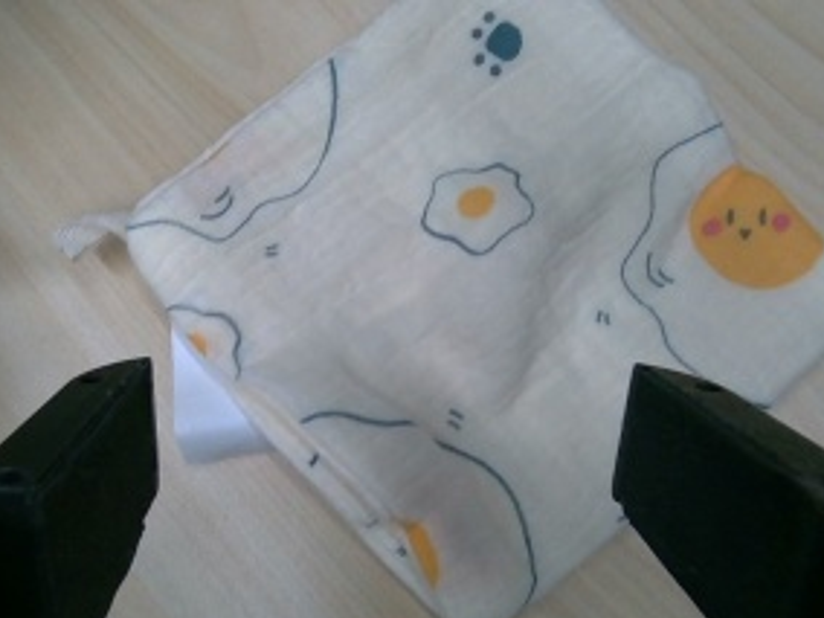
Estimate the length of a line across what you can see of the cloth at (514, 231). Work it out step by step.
Real size ≈ 14.7 cm
Opposite edges: (269, 440), (694, 79)
Size in pixels = sqrt((694 - 269)^2 + (440 - 79)^2) = 558 px
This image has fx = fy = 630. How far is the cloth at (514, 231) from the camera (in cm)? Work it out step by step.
Distance from the camera = focal length * real size / size in pixels = 630 * 14.7 / 558 = 16.6 cm
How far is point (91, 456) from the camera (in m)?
0.08
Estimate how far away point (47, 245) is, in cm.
20.2
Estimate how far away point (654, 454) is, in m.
0.09
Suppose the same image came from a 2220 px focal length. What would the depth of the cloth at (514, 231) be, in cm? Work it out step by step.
Distance from the camera = focal length * real size / size in pixels = 2220 * 14.7 / 558 = 58.5 cm
